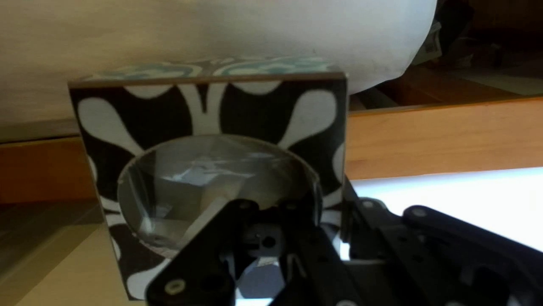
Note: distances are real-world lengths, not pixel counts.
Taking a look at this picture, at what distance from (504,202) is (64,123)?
0.537m

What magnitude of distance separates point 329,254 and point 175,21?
0.345 metres

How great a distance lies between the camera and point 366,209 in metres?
0.126

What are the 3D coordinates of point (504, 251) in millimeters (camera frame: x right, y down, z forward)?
(73, 31, 98)

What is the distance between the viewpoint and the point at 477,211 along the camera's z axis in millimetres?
318

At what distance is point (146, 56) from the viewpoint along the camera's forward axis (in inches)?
14.74

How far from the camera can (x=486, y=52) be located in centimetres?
100.3

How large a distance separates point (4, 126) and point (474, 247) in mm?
554

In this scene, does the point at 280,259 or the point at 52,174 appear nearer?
the point at 280,259

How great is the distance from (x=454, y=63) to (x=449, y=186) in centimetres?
94.5

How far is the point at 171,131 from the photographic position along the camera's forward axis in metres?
0.122

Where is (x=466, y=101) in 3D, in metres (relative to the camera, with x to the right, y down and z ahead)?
(0.168, -0.046, 0.271)

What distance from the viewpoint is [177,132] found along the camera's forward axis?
0.123m

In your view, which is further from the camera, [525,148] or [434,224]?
[525,148]

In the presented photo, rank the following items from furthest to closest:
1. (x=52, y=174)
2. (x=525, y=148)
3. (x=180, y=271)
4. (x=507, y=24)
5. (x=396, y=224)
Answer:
(x=507, y=24), (x=52, y=174), (x=525, y=148), (x=396, y=224), (x=180, y=271)

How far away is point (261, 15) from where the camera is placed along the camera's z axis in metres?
0.345

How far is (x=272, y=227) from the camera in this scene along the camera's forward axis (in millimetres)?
113

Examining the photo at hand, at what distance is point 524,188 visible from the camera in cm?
30.0

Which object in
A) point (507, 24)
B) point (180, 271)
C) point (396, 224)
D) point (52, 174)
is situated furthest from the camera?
point (507, 24)

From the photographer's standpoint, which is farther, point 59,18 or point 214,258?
point 59,18

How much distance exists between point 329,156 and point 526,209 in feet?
0.976

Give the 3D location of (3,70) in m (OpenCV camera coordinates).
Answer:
(-0.346, -0.108, 0.400)

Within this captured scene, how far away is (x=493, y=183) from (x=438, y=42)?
0.899 metres
